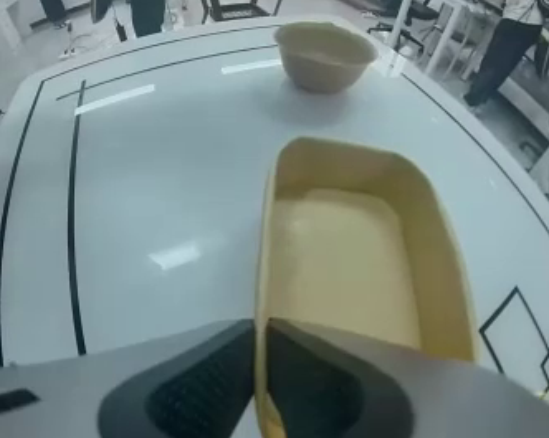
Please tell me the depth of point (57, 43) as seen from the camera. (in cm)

Approx. 181.5cm

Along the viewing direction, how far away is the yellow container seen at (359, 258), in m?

Approx. 0.147m

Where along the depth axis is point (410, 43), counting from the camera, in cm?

Approx. 224.6cm

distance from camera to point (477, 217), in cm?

Approx. 20.1cm

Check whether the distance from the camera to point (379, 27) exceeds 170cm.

Yes

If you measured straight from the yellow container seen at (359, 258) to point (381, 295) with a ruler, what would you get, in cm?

Approx. 2.5cm

